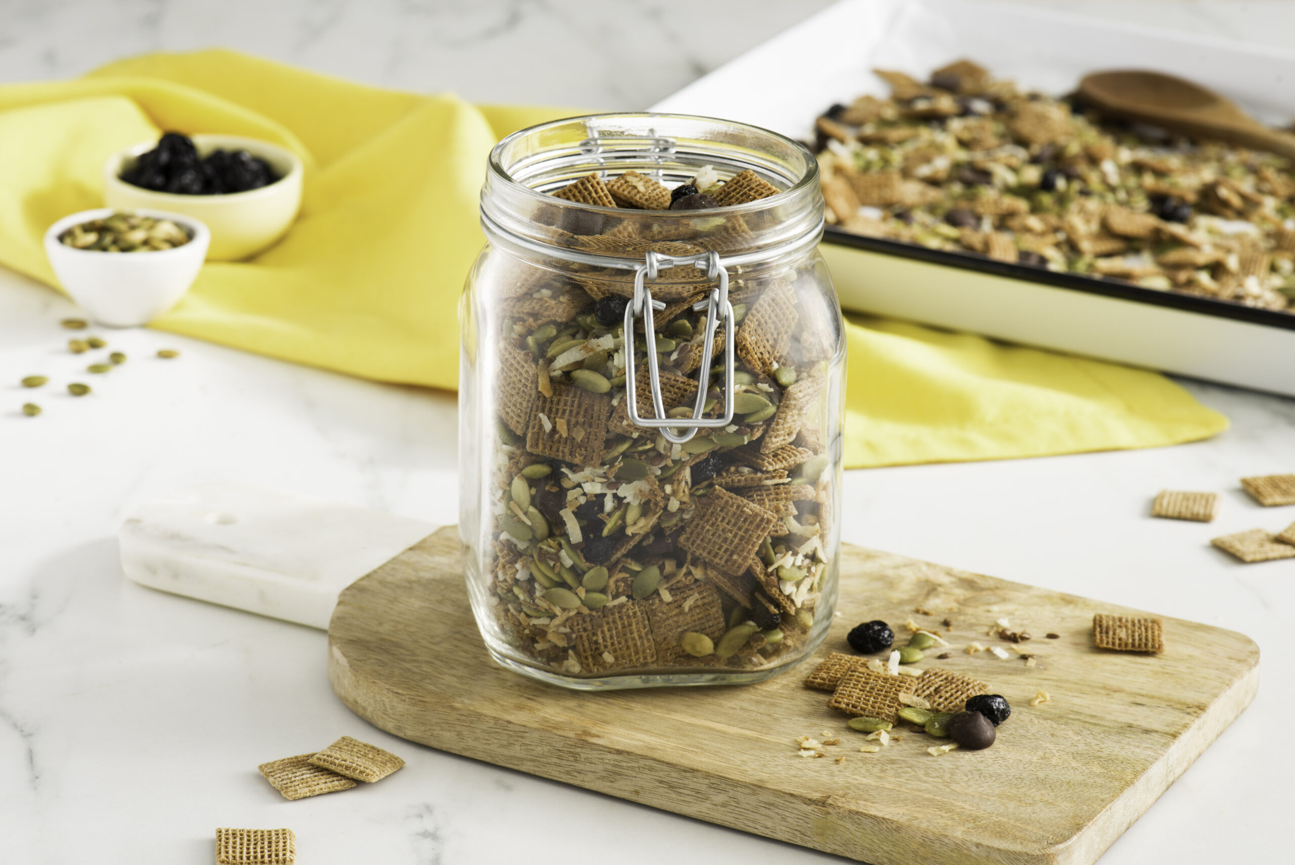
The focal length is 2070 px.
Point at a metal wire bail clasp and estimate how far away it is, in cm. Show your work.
Pixel: (707, 347)
Edges: (676, 443), (681, 256)
Apparent size = √((681 - 676)² + (443 - 256)²) = 187 px
Physical size ≈ 5.2 cm
Distance from the camera = focal length × physical size / apparent size = 2070 × 5.2 / 187 = 57.6 cm
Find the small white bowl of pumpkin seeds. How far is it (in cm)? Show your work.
Pixel: (126, 262)
Edges: (49, 263), (205, 258)
Apparent size = √((205 - 49)² + (263 - 258)²) = 156 px
Physical size ≈ 6.4 cm
Distance from the camera = focal length × physical size / apparent size = 2070 × 6.4 / 156 = 84.9 cm
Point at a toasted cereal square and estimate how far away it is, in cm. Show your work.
Pixel: (302, 777)
Edges: (257, 767), (354, 785)
Apparent size = √((354 - 257)² + (785 - 767)²) = 99 px
Physical size ≈ 2.9 cm
Distance from the camera = focal length × physical size / apparent size = 2070 × 2.9 / 99 = 60.6 cm
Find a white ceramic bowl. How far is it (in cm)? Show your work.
Pixel: (223, 210)
Edges: (104, 181), (298, 205)
Apparent size = √((298 - 104)² + (205 - 181)²) = 195 px
Physical size ≈ 8.6 cm
Distance from the camera = focal length × physical size / apparent size = 2070 × 8.6 / 195 = 91.3 cm
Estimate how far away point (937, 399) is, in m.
0.810
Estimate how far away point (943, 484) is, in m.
0.778
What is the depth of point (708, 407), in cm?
58.7
